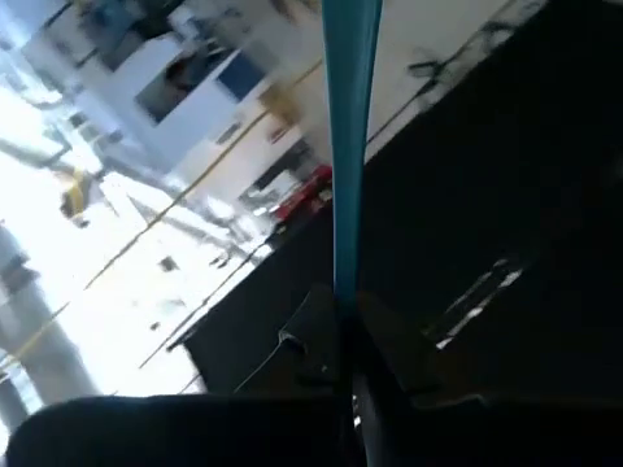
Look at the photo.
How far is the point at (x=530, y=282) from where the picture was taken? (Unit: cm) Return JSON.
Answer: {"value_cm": 102.6}
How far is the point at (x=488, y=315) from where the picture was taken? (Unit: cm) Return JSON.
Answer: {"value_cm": 103.0}
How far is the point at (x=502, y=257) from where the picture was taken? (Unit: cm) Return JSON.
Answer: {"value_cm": 104.6}
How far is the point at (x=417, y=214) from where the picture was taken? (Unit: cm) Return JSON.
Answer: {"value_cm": 116.7}
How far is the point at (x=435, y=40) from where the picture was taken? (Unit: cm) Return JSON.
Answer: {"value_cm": 209.6}
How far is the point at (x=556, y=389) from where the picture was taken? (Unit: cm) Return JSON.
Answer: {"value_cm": 98.1}
